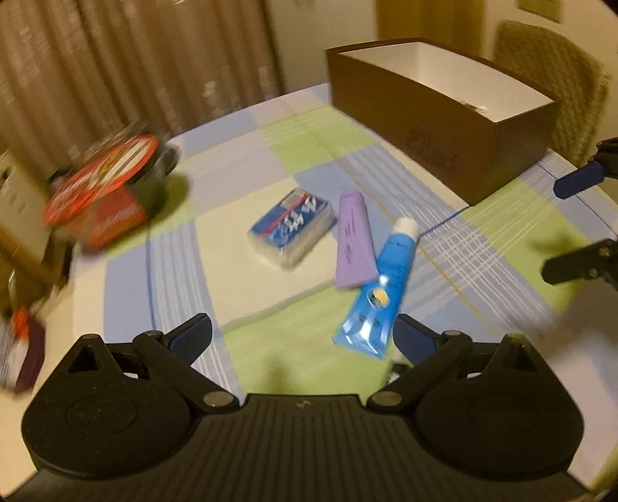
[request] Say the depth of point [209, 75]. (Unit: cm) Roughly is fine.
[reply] 117
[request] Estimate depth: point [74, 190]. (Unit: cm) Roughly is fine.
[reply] 30
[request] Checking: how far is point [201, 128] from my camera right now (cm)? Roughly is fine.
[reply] 53
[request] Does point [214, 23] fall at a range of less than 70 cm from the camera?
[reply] No.
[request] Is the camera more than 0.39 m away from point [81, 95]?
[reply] Yes.
